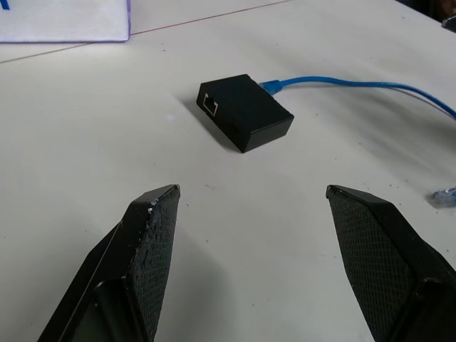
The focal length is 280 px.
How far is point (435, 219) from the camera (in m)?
0.20
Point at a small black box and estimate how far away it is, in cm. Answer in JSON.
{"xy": [247, 114], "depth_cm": 18.9}
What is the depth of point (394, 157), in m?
0.23
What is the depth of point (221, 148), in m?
0.19
